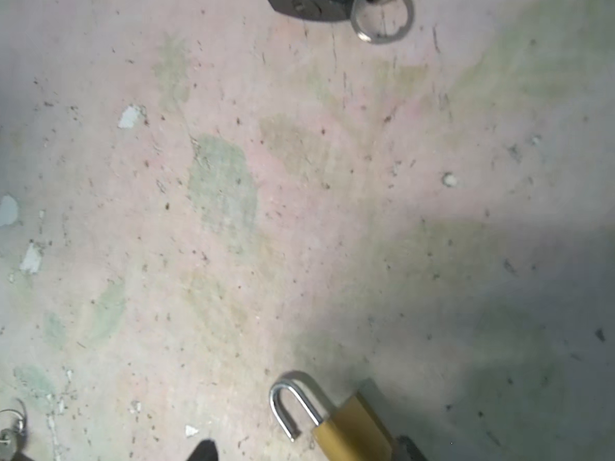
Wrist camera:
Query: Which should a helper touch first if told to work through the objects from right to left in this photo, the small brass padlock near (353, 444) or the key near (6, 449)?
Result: the small brass padlock
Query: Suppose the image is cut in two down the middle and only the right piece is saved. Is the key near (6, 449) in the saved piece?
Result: no
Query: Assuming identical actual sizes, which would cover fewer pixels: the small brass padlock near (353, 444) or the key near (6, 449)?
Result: the key
